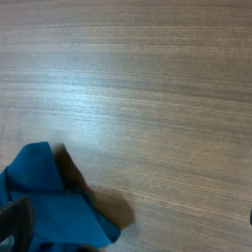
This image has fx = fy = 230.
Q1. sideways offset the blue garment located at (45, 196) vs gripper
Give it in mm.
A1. To be in line with the blue garment located at (45, 196), the fingertips should slide 142 millimeters left.

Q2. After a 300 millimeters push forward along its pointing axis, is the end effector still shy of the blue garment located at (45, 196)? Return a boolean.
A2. False

